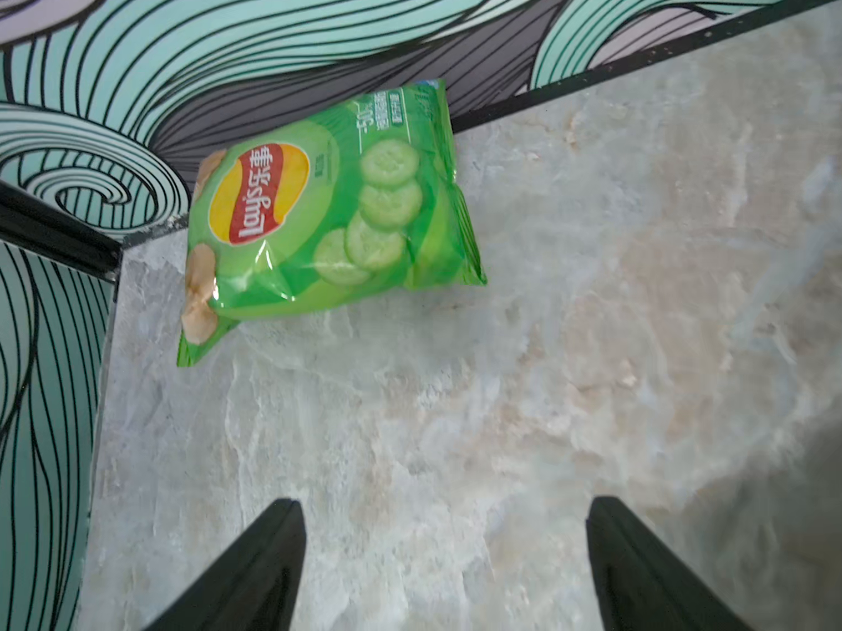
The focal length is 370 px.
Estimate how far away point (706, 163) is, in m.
0.257
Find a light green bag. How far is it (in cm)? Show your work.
Location: (323, 218)
Opposite edges: (189, 253), (456, 180)
Apparent size = sqrt((456 - 189)^2 + (253 - 180)^2) = 277 px
True size: about 17.7 cm
Depth = focal length * true size / apparent size = 370 * 17.7 / 277 = 23.6 cm
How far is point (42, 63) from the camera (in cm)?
24.7
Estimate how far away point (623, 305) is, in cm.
23.9
